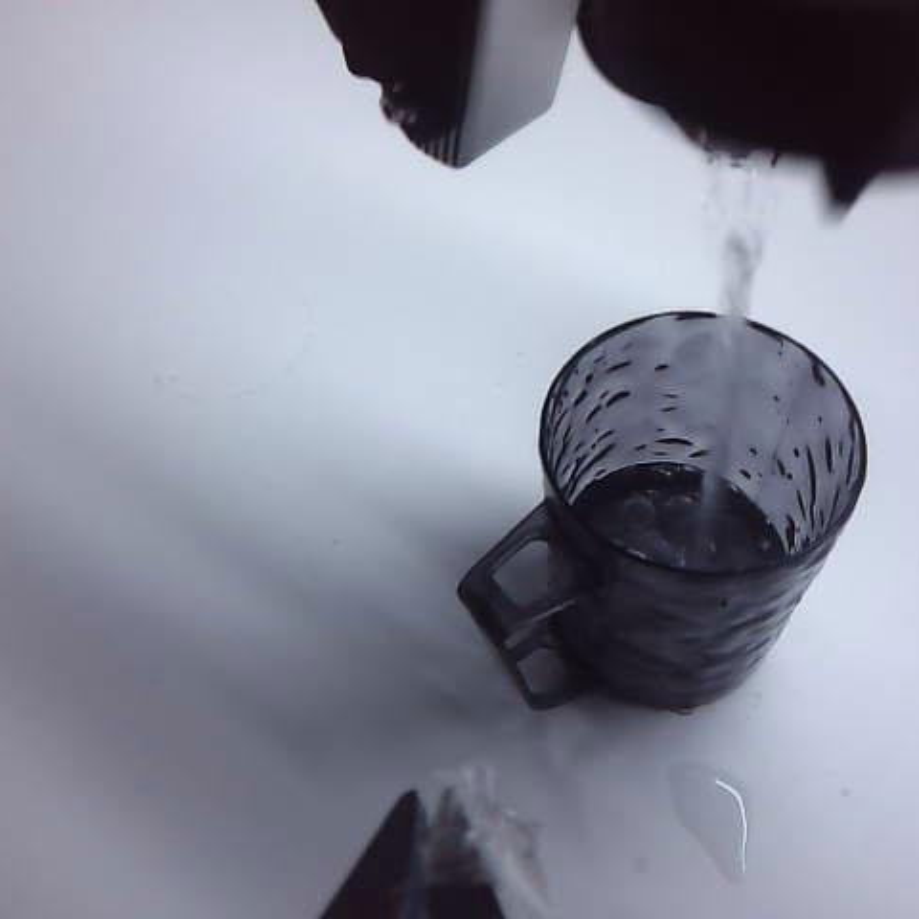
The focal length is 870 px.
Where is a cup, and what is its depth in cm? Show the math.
Pixel: (703, 448)
Opposite edges: (591, 687), (758, 324)
Apparent span = √((758 − 591)² + (687 − 324)²) = 400 px
Actual span ≈ 11.9 cm
Depth = focal length × actual span / apparent span = 870 × 11.9 / 400 = 25.9 cm
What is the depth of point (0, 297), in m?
0.376
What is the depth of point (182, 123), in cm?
43.6
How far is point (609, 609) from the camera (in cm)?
21.9
